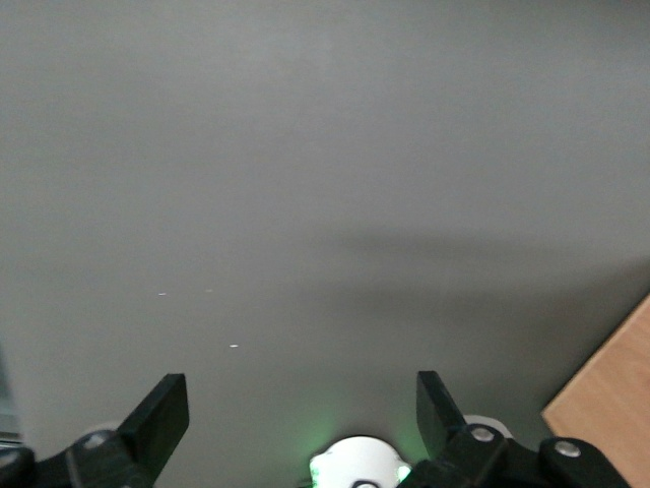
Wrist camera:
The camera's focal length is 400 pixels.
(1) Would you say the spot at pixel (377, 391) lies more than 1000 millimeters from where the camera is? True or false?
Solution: false
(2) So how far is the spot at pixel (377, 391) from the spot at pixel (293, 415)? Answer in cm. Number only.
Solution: 16.3
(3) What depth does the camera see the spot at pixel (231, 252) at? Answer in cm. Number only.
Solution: 63.1
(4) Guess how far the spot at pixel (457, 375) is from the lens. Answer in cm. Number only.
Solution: 67.7
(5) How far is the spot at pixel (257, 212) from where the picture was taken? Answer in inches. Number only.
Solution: 24.0
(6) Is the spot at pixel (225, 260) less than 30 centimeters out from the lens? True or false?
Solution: false
